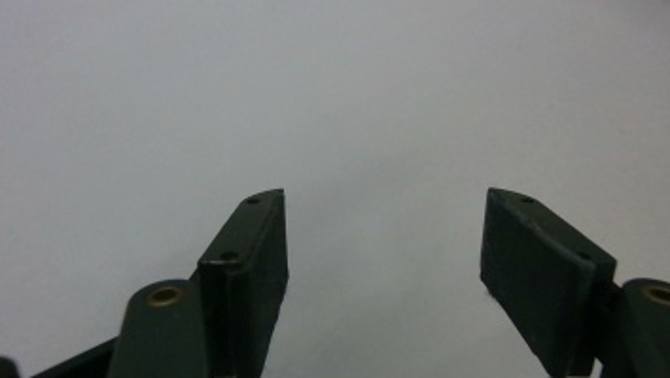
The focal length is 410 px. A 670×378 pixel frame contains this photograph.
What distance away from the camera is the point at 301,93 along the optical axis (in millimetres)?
223

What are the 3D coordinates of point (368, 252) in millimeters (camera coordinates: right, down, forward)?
(13, 25, 164)

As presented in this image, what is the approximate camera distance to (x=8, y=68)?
0.240m

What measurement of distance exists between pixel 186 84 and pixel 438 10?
168 mm

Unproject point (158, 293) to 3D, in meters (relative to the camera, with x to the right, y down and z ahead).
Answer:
(-0.029, 0.017, 0.069)

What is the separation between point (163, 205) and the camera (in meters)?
0.182

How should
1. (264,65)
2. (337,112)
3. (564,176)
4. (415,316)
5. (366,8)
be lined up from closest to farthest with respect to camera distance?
(415,316) < (564,176) < (337,112) < (264,65) < (366,8)

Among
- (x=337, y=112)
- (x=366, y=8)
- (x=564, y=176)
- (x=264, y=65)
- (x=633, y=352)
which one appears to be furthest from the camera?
(x=366, y=8)

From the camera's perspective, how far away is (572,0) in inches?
10.90

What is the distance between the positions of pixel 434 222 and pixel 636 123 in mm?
128

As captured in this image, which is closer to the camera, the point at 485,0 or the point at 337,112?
the point at 337,112

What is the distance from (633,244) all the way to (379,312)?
0.109 m

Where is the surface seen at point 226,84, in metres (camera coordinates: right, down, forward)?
(-0.060, -0.058, 0.229)

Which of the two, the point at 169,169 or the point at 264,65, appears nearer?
the point at 169,169

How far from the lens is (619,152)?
193 mm

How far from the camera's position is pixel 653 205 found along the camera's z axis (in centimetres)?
17.4

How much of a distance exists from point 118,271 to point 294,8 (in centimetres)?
19.8

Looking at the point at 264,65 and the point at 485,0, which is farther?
the point at 485,0

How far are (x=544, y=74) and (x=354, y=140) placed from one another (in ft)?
0.395

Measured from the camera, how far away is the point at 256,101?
22.0cm

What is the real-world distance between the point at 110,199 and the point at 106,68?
0.097 m

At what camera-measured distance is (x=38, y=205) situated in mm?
183

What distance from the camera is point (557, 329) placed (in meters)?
0.074
